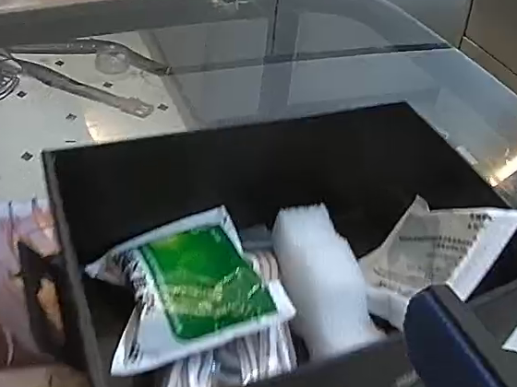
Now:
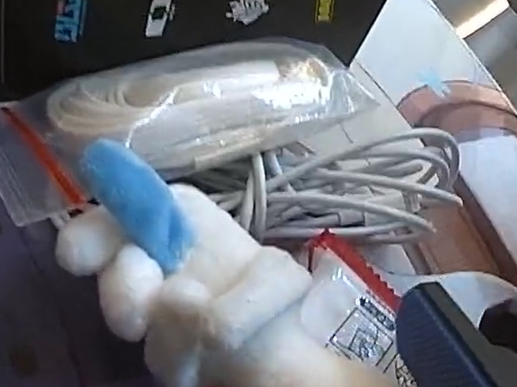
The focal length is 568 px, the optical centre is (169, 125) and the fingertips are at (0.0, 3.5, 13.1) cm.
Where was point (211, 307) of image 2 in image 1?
out of view
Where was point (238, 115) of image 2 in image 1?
out of view
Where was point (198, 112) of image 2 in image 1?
out of view
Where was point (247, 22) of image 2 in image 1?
[409, 385]
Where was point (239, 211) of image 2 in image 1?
out of view
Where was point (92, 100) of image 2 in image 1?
out of view
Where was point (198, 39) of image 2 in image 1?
out of view
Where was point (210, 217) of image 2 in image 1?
out of view
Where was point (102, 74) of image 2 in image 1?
out of view
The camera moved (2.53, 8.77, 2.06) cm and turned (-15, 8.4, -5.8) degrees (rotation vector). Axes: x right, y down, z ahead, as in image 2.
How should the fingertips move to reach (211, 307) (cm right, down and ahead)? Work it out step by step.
Match in image 1: out of view, so can't triangulate
Depth: about 10.0 cm
Right of the camera = (x - centre x) * depth / focal length = (211 - 169) * 10.0 / 568 = 0.7 cm
Down from the camera = (y - centre y) * depth / focal length = (307 - 125) * 10.0 / 568 = 3.2 cm
From the fingertips = (right, down, depth) - fingertips = (0.7, 3.2, 10.0) - (0.0, 3.5, 13.1) = (0.7, -0.3, -3.1) cm
Between the fingers? maybe
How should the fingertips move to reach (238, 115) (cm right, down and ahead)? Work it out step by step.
Match in image 1: out of view, so can't triangulate
Depth: about 14.9 cm
Right of the camera = (x - centre x) * depth / focal length = (238 - 169) * 14.9 / 568 = 1.8 cm
Down from the camera = (y - centre y) * depth / focal length = (115 - 125) * 14.9 / 568 = -0.3 cm
From the fingertips = (right, down, depth) - fingertips = (1.8, -0.3, 14.9) - (0.0, 3.5, 13.1) = (1.8, -3.8, 1.8) cm
Between the fingers? no
